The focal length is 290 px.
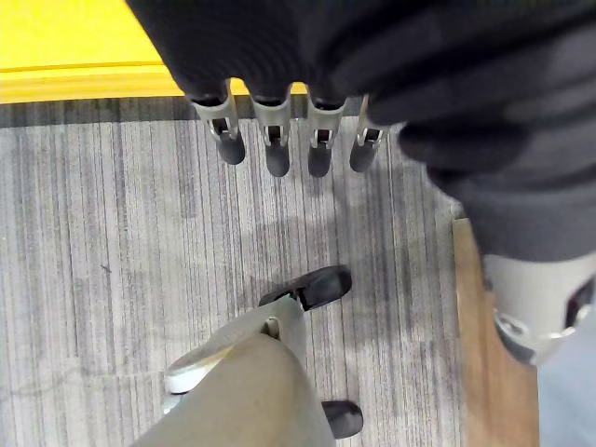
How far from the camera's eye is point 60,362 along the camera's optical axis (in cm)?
58.1

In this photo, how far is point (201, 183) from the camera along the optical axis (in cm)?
59.6

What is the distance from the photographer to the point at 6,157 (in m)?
0.573

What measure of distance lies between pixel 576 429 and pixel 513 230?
50.7 cm

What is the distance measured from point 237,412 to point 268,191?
1.677ft

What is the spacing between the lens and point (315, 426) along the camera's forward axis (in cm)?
16.1

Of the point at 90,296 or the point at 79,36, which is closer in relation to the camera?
the point at 79,36

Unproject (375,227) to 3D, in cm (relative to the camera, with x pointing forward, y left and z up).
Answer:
(61.1, -14.9, 2.7)

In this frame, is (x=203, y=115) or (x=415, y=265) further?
(x=415, y=265)

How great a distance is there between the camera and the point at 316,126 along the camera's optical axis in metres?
0.157

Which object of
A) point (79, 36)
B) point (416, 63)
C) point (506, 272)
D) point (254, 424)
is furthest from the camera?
point (79, 36)

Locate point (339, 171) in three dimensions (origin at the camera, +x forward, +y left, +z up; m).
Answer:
(0.608, -0.073, 0.143)

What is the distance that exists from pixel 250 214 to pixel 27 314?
18.88 inches

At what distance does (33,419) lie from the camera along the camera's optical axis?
57.6 cm

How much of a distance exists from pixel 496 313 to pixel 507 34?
0.263ft

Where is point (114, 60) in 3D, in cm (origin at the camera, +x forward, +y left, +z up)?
(33.8, 22.0, 20.8)

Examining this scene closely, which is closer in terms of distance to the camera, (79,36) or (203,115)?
(203,115)

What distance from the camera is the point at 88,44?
334 mm

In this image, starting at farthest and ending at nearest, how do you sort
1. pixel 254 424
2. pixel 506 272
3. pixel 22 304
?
pixel 22 304 → pixel 254 424 → pixel 506 272

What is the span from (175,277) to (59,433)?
1.266 feet

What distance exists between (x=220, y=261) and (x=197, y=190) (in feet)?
0.496

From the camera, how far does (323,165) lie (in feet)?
0.634

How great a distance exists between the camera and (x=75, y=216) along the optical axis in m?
0.583
